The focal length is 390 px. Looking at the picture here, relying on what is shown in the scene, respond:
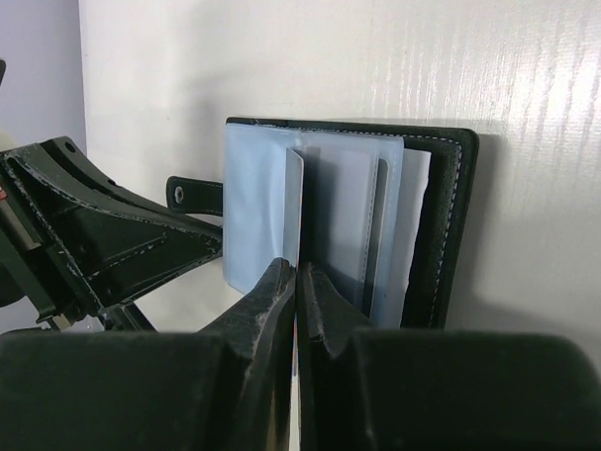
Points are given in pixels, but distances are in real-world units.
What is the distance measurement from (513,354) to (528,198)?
0.097m

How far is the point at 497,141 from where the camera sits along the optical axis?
119 millimetres

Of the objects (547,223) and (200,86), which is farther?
(200,86)

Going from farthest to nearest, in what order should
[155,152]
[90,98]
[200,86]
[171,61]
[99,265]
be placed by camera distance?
[90,98], [155,152], [171,61], [200,86], [99,265]

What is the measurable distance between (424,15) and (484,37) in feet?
0.082

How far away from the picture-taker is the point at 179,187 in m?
0.230

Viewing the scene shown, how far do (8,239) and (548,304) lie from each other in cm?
22.9

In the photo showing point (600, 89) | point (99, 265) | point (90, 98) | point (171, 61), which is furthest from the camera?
point (90, 98)

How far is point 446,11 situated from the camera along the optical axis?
12.8cm

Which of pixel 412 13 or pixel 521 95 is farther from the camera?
pixel 412 13

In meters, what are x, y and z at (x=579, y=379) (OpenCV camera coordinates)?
(0.023, 0.013, 0.032)

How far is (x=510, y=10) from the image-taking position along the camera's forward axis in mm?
113

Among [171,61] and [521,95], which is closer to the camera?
[521,95]

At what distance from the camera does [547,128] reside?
10.9 centimetres

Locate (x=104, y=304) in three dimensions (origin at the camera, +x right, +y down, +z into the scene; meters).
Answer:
(-0.107, 0.043, 0.211)

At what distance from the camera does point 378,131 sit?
139 millimetres

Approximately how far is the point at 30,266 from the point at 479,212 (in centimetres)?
20.8

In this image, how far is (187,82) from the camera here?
0.273m

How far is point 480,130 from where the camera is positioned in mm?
123

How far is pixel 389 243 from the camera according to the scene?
0.125 meters

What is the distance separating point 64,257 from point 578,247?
0.221 m

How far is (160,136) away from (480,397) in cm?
32.9

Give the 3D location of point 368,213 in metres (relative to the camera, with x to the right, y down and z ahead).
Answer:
(0.023, -0.004, 0.128)
